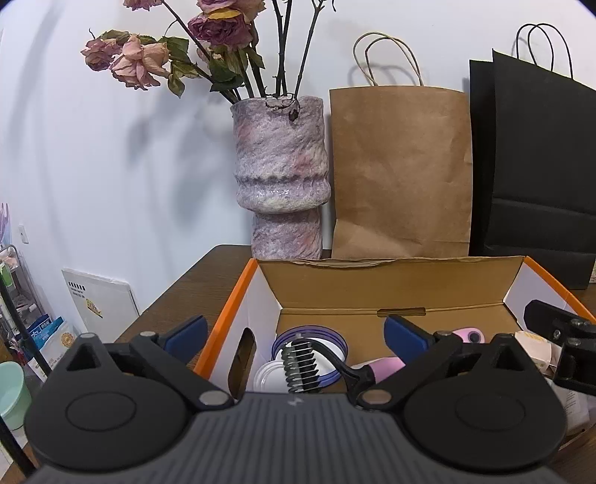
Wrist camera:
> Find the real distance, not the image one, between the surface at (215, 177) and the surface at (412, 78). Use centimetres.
38.3 cm
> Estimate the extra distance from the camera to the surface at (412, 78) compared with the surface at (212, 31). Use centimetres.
13.6 cm
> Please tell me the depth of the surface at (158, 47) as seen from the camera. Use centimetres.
22.2 cm
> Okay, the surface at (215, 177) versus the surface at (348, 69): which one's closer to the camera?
the surface at (348, 69)
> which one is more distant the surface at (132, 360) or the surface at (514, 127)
the surface at (514, 127)
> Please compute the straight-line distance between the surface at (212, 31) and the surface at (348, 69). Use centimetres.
23.3 cm
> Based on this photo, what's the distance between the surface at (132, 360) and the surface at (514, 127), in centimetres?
41.6 cm
